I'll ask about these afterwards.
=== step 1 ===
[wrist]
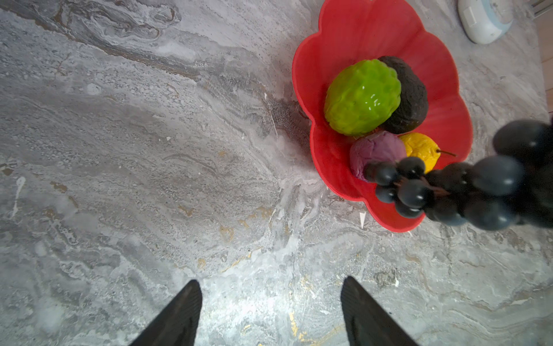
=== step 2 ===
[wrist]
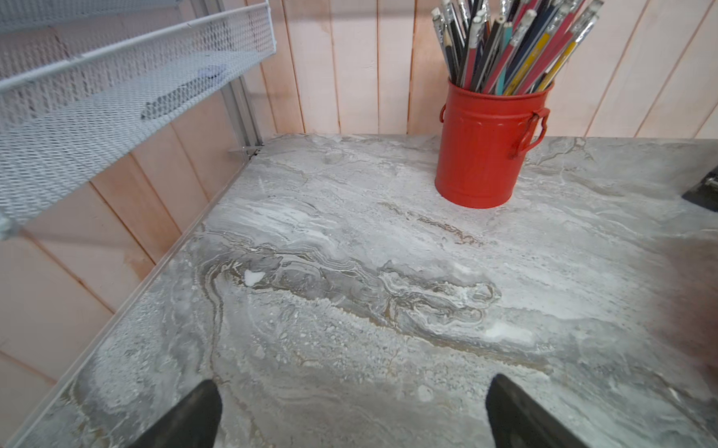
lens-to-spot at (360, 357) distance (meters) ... 0.200
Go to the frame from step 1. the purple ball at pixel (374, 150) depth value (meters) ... 0.200
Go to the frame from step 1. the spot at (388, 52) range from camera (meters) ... 0.253
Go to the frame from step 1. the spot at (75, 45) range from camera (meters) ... 0.166
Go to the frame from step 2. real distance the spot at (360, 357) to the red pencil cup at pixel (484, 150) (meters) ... 0.210
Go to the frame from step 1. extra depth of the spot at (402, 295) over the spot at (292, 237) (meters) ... 0.040
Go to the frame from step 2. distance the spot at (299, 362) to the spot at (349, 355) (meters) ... 0.037
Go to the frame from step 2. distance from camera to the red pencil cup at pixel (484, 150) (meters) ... 0.268
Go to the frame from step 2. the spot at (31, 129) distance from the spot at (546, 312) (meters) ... 0.343
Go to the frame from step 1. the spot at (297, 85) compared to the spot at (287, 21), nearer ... spot at (297, 85)
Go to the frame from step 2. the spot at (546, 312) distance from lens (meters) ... 0.217
